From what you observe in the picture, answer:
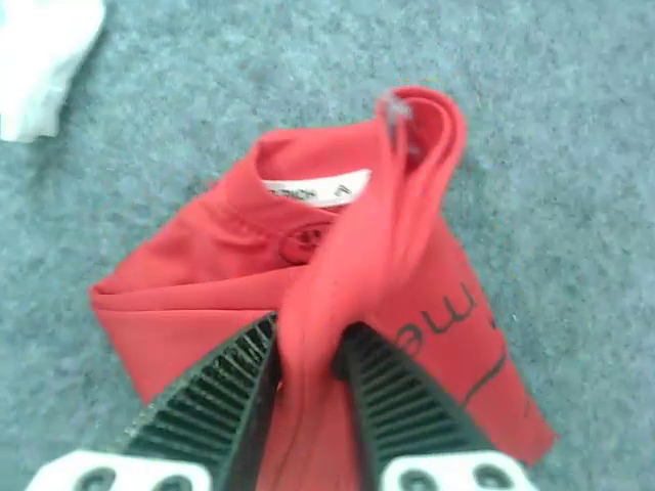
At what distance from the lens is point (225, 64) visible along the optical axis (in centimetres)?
17.8

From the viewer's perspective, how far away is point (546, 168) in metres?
0.199

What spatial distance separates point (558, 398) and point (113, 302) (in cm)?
19.0

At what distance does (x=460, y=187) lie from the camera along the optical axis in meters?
0.195

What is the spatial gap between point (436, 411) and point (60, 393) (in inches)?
6.25

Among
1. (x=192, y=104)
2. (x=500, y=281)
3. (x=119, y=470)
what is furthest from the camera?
(x=500, y=281)

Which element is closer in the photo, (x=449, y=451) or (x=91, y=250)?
(x=449, y=451)

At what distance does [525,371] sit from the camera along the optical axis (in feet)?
0.676

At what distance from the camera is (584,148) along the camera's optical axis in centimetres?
20.1

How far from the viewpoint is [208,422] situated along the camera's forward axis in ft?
0.289

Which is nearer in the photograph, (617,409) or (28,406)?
(28,406)

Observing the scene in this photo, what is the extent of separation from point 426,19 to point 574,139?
0.082m

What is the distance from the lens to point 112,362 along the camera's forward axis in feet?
0.601

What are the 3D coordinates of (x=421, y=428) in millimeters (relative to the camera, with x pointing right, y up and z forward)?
(16, -35, 88)

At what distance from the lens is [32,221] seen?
0.574ft

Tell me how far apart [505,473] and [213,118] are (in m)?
0.155

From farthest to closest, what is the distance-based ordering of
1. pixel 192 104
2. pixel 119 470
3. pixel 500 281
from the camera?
pixel 500 281 → pixel 192 104 → pixel 119 470

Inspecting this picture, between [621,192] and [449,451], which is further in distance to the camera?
[621,192]

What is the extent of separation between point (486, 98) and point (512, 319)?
9.5 centimetres

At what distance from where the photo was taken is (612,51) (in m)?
0.199

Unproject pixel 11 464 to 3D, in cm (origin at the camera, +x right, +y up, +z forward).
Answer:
(-13.0, -8.8, 18.3)

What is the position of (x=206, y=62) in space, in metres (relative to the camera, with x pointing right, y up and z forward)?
(-0.050, 0.070, 0.177)

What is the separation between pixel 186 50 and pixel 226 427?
0.144 m
